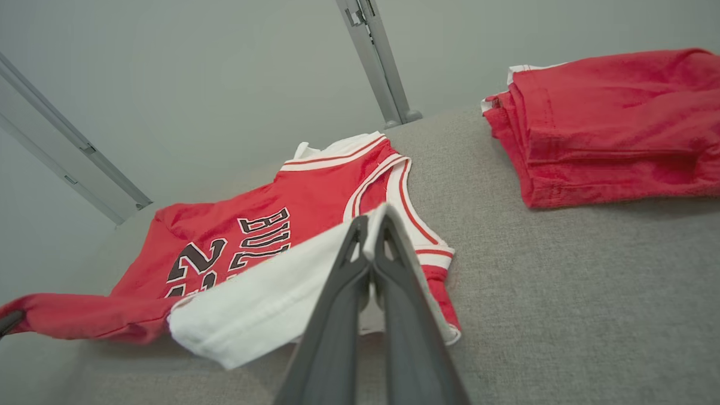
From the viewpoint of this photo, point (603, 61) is 9 inches away.
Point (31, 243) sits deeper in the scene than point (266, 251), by 18 inches.
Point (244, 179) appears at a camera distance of 20 inches.
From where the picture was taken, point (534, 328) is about 6 inches away.
